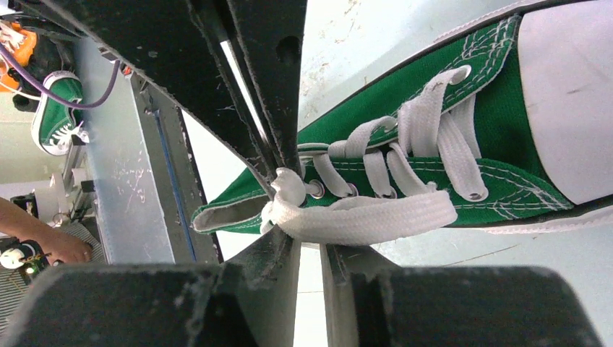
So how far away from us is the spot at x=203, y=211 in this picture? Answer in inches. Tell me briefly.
The camera is separated from the spot at x=203, y=211 by 8.4 in.
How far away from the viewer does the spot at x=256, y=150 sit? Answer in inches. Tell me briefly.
Relative to the camera, the spot at x=256, y=150 sits at a depth of 4.3 in.
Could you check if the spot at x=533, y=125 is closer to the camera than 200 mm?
yes
